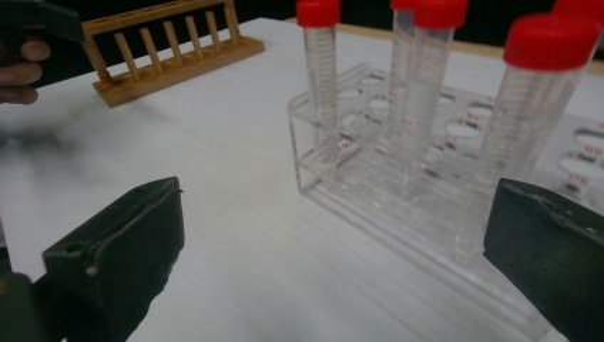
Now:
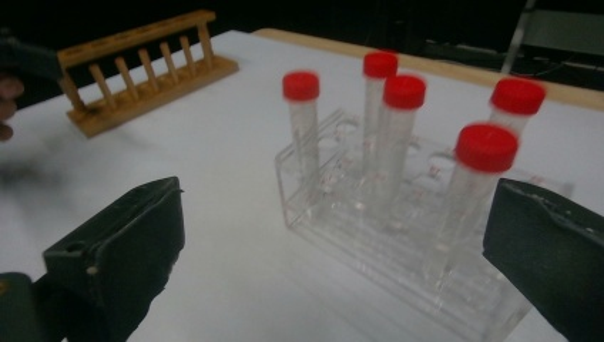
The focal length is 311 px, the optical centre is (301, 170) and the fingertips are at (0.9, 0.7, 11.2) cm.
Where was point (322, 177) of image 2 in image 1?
[341, 130]
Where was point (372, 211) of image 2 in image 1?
[397, 165]
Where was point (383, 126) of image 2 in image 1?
[413, 56]
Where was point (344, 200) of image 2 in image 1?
[365, 156]
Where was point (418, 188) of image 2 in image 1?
[452, 136]
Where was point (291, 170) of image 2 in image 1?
[305, 117]
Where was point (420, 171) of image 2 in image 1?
[456, 120]
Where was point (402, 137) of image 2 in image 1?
[436, 67]
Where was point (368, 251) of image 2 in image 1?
[389, 215]
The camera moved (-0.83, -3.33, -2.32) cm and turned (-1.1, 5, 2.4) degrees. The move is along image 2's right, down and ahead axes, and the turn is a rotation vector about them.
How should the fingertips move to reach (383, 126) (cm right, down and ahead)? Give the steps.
Same point in image 1: (413, 56)
Lens distortion: small
Without the rotation = (413, 56) rotated by (1.1, -5, -2.4) degrees = (379, 48)
Shift in y = 48 - 126 = -78 px
Pixels from centre = 48 - 170 = -122 px
Depth = (focal length * move down - pixels from centre * move ahead) / shift = (311 * (-3.33) - (-122) * (-2.32)) / (-78) = (-1035.63 - 283.04) / (-78) = -1318.67 / (-78) = 16.9 cm
Right of the camera = (x - centre x) * depth / focal length = (383 - 301) * 16.9 / 311 = 4.5 cm
Down from the camera = (y - centre y) * depth / focal length = (126 - 170) * 16.9 / 311 = -2.4 cm
From the fingertips = (right, down, depth) - fingertips = (4.5, -2.4, 16.9) - (0.9, 0.7, 11.2) = (3.6, -3.1, 5.7) cm
Between the fingers? no
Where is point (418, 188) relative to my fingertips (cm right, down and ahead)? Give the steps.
Same point in image 1: (452, 136)
Lens distortion: small
Without the rotation = (452, 136) rotated by (1.1, -5, -2.4) degrees = (418, 126)
Shift in y = 126 - 188 = -62 px
Pixels from centre = 126 - 170 = -44 px
Depth = (focal length * move down - pixels from centre * move ahead) / shift = (311 * (-3.33) - (-44) * (-2.32)) / (-62) = (-1035.63 - 102.08) / (-62) = -1137.71 / (-62) = 18.4 cm
Right of the camera = (x - centre x) * depth / focal length = (418 - 301) * 18.4 / 311 = 6.9 cm
Down from the camera = (y - centre y) * depth / focal length = (188 - 170) * 18.4 / 311 = 1.1 cm
From the fingertips = (right, down, depth) - fingertips = (6.9, 1.1, 18.4) - (0.9, 0.7, 11.2) = (6.0, 0.4, 7.2) cm
Between the fingers? no
